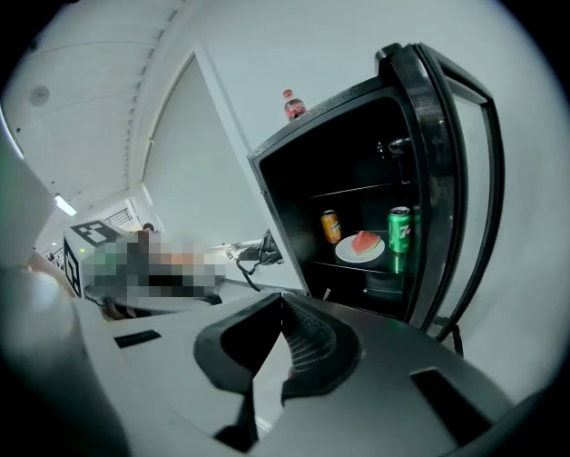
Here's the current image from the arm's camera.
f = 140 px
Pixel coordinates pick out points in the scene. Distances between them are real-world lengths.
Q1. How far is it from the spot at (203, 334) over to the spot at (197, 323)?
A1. 10 mm

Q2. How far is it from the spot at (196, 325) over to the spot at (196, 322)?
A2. 3 mm

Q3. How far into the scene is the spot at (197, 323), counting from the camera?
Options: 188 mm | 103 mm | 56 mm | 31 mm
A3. 56 mm

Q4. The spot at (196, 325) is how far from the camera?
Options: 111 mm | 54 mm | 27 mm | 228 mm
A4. 54 mm

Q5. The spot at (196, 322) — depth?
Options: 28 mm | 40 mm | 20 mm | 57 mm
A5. 57 mm

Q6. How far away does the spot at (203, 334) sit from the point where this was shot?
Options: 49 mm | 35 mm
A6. 49 mm

